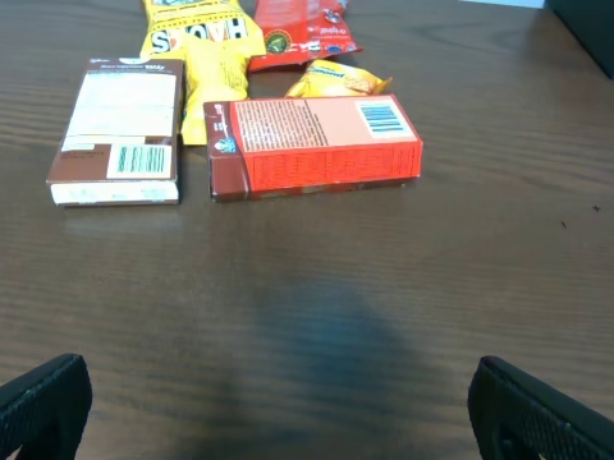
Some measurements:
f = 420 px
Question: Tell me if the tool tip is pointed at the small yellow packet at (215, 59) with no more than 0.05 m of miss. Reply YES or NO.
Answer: NO

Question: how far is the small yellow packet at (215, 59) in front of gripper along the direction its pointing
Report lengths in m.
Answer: 0.286

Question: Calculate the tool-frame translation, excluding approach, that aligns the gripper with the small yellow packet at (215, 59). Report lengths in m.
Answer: 0.049 to the left / 0.049 up

